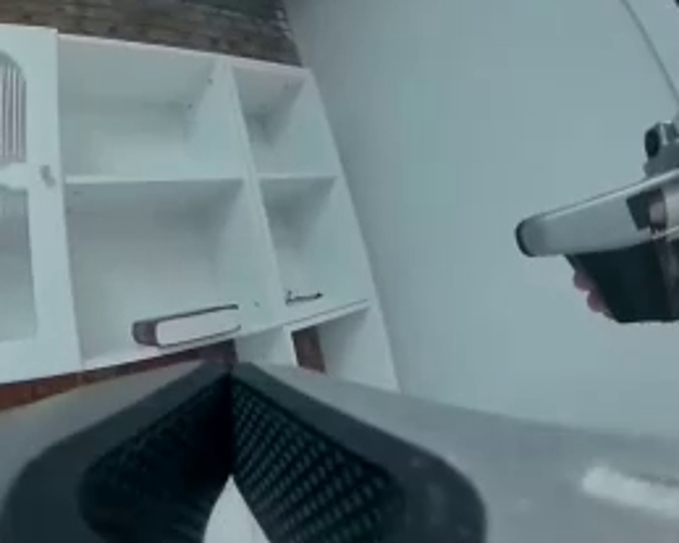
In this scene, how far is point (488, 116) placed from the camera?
100.7 centimetres

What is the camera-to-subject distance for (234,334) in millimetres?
720

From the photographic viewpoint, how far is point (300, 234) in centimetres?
112.8

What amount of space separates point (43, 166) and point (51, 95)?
0.466 feet

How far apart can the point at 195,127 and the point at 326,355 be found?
0.73 m

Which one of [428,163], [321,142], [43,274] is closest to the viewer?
[43,274]

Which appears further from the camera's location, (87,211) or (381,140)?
(381,140)

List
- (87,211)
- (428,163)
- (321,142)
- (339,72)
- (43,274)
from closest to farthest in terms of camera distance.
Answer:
(43,274) < (87,211) < (321,142) < (428,163) < (339,72)

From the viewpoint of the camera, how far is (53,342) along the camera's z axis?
0.50 m

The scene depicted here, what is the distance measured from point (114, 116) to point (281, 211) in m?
0.54

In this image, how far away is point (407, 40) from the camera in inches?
43.07

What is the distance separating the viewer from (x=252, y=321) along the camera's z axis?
0.87m

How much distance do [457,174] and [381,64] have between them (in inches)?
16.98

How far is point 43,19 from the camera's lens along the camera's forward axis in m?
0.74

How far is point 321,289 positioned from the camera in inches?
43.61

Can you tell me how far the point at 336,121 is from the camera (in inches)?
52.82

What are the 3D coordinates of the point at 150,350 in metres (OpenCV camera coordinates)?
(-0.308, 0.146, 0.630)

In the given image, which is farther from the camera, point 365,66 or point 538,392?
point 365,66

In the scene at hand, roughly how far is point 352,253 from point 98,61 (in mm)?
763

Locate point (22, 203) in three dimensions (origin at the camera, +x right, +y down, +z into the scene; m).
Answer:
(-0.489, -0.083, 0.483)

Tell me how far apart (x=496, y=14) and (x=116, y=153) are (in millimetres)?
1058

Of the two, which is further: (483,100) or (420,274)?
(420,274)

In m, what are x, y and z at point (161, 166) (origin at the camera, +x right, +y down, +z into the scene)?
(-0.445, -0.255, 0.901)
